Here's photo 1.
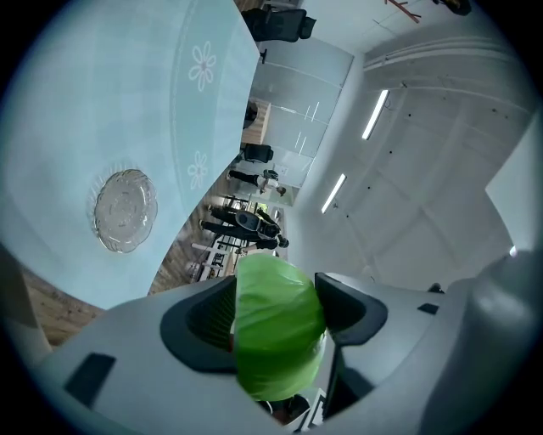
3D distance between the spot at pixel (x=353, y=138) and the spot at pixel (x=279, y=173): 2.48 meters
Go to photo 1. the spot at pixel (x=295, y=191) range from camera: 4.67 meters
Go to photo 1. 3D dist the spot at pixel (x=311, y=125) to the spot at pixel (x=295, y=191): 2.31 meters
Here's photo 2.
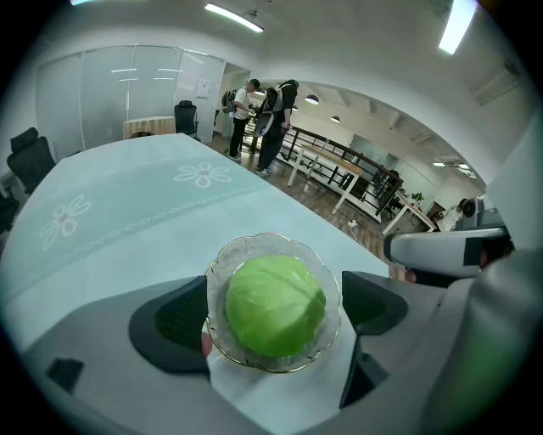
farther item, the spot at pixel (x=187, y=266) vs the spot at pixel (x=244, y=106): the spot at pixel (x=244, y=106)
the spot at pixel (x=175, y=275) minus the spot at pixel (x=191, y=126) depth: -2.21 meters
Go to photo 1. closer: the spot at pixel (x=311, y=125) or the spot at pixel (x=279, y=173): the spot at pixel (x=311, y=125)
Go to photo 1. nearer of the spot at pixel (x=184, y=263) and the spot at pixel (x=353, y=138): the spot at pixel (x=184, y=263)
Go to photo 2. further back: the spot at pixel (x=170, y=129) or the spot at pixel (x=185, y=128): the spot at pixel (x=185, y=128)
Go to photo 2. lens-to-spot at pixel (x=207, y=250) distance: 0.17 meters
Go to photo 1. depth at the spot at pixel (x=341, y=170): 3.69 meters
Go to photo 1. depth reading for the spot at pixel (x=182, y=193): 0.40 meters
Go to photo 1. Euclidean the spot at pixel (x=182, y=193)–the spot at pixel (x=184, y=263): 2.04 meters
